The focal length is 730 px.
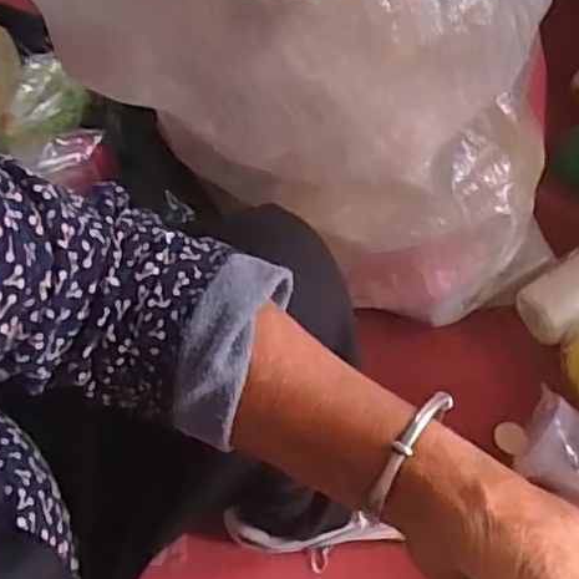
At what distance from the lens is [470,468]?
0.951ft

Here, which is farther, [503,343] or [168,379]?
[503,343]

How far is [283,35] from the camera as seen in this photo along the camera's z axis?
0.37 metres

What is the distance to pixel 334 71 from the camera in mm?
396

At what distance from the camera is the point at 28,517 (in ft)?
1.02

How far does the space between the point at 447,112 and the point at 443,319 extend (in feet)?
1.25

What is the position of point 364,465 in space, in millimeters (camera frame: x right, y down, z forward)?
(32, 72, 305)

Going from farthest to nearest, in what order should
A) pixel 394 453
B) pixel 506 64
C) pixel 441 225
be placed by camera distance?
pixel 441 225 → pixel 506 64 → pixel 394 453

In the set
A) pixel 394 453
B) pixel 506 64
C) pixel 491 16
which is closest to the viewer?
pixel 394 453

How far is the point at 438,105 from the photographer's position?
463mm

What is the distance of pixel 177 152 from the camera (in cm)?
58.6

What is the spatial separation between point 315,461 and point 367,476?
25mm

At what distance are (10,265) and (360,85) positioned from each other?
22.1 cm

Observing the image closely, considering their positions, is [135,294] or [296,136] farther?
[296,136]

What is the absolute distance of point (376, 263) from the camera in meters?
0.71

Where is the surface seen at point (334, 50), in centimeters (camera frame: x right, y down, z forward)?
(2.4, -12.8, 38.0)

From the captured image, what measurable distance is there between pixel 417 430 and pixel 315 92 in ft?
0.67

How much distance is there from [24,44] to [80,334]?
650 mm

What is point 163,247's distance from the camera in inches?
13.47

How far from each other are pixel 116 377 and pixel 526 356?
588 millimetres

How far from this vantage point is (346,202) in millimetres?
591

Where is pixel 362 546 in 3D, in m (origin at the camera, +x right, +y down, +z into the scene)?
(0.075, 0.254, 0.739)

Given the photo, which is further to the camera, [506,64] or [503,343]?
[503,343]
